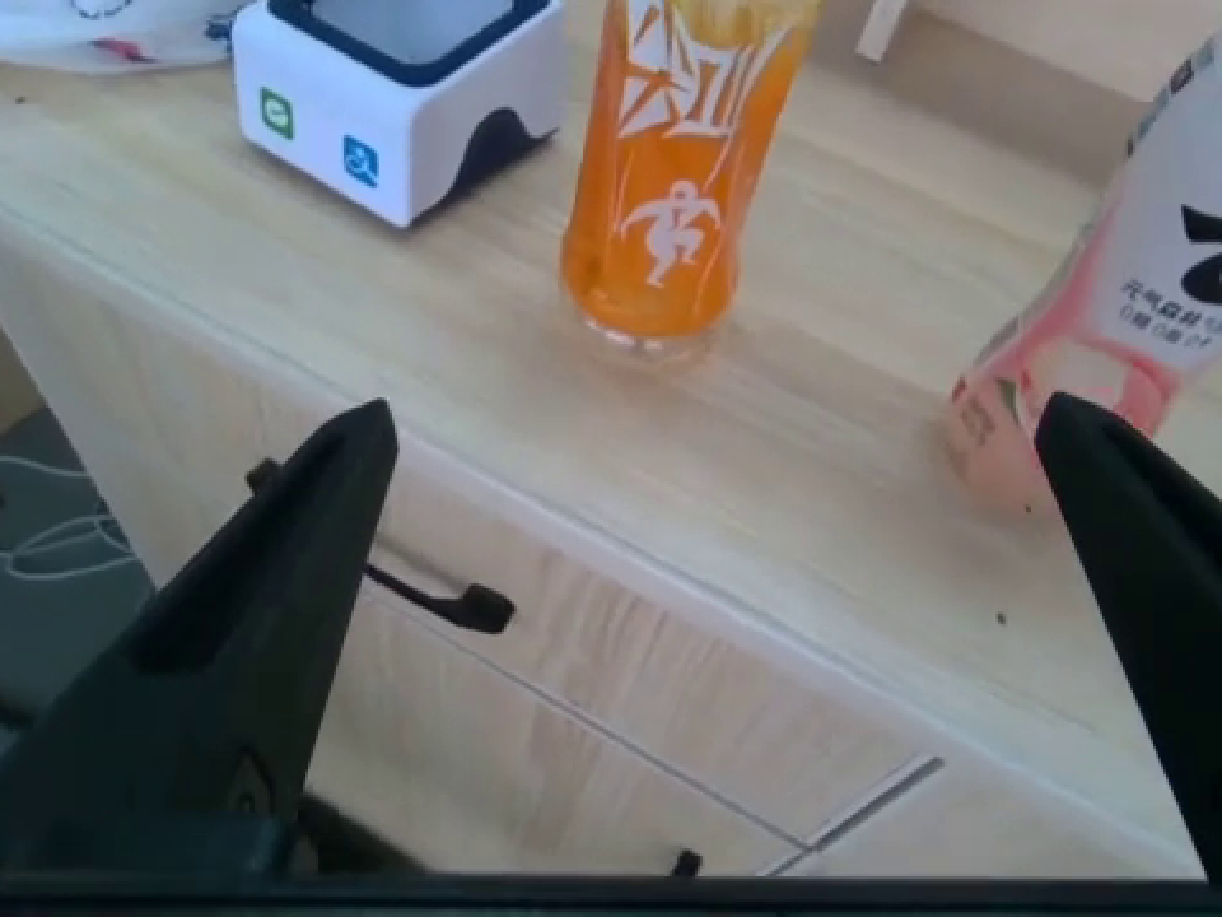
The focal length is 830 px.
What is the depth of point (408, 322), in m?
0.33
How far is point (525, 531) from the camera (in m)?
0.30
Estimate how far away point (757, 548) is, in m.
0.30
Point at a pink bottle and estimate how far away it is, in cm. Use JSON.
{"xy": [1174, 255], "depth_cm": 22.8}
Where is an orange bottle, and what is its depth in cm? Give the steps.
Location: (678, 154)
Endpoints: (585, 145), (760, 178)
Size in the image = √((760 − 585)² + (178 − 145)²) = 178 px
Physical size ≈ 5.9 cm
Distance = focal length × physical size / size in the image = 830 × 5.9 / 178 = 27.5 cm
